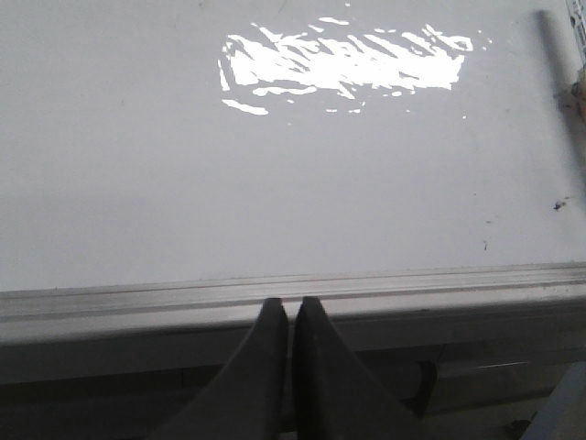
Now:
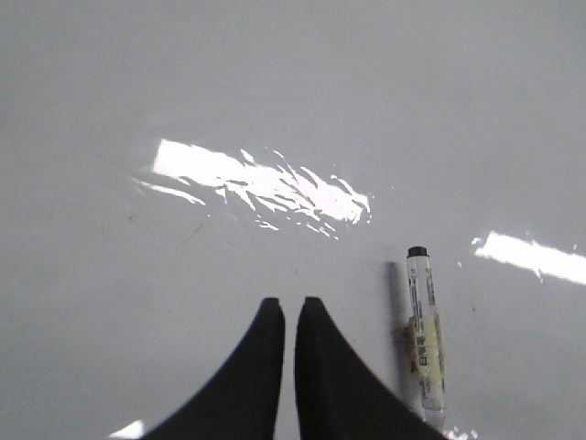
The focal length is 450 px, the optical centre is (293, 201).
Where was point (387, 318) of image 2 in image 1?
[547, 80]
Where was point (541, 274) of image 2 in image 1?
out of view
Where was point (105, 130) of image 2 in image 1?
out of view
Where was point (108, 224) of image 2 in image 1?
[177, 16]
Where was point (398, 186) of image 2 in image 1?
out of view
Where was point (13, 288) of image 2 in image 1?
[95, 102]
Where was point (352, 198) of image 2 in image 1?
out of view
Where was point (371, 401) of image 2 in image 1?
on the gripper
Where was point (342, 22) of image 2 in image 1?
out of view
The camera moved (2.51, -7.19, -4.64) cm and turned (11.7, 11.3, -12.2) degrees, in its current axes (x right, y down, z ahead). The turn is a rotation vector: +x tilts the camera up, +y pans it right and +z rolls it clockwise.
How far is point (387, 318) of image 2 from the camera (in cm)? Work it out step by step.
In image 1: (547, 80)
Lens distortion: small
Corrected for the turn = (547, 80) rotated by (-11.7, -11.3, 12.2) degrees = (445, 221)
Parallax in y = 221 - 318 = -97 px
Pixels from centre = 221 - 201 = 20 px
Depth = (focal length * move down - pixels from centre * move ahead) / parallax = (450 * (-7.19) - 20 * (-4.64)) / (-97) = (-3235.5 - (-92.8)) / (-97) = -3142.7 / (-97) = 32.4 cm
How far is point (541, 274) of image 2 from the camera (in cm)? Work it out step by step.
In image 1: out of view, so can't triangulate
Estimated depth ≈ 41.4 cm
